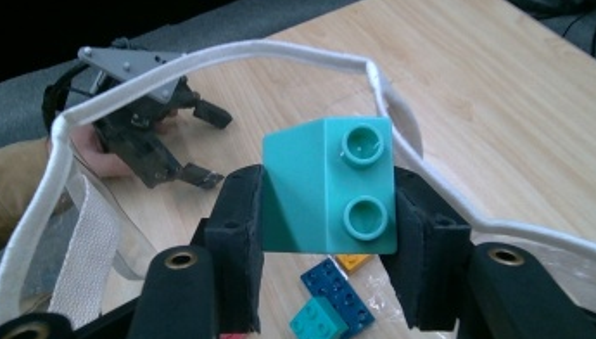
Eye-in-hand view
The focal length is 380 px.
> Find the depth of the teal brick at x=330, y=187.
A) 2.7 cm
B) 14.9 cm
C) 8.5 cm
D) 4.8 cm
C
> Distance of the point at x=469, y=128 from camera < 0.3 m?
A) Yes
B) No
B
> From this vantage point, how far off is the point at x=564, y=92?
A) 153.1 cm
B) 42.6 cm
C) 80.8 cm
B
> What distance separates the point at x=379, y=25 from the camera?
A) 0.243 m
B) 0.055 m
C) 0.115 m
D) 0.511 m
D
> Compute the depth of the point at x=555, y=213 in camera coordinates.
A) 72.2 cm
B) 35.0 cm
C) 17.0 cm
B
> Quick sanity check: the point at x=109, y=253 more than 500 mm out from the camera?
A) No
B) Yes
A
